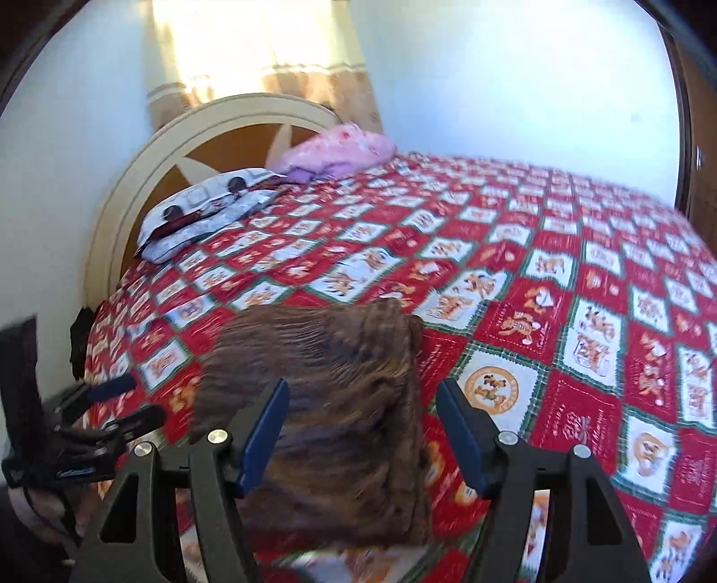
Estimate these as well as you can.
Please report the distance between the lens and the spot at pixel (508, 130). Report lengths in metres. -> 1.554 metres
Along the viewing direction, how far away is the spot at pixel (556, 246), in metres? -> 0.377 metres
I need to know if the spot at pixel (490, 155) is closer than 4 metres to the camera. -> yes
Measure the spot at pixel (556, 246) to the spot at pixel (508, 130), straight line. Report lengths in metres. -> 1.893 metres
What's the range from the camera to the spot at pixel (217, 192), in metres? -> 0.809 metres
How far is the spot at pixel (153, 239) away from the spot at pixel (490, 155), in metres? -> 2.246 metres
